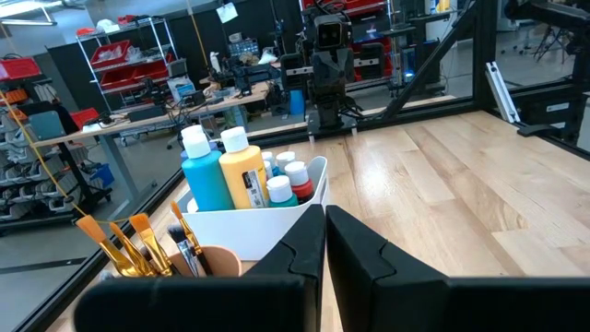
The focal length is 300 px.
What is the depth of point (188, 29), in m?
4.431
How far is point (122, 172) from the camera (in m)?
2.714
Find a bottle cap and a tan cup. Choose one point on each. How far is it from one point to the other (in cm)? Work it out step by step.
Bottle cap: at (234, 138), depth ≈ 33.0 cm
Tan cup: at (224, 262), depth ≈ 20.8 cm
Gap in the image plane ≈ 10.0 cm
Depth gap = 33.0 − 20.8 = 12.2 cm
Distance = √(gap in the image plane² + depth gap²) = √(10.0² + 12.2²) = 15.8 cm
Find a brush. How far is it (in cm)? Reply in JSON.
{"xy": [87, 222], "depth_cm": 17.8}
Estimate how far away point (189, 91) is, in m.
2.363
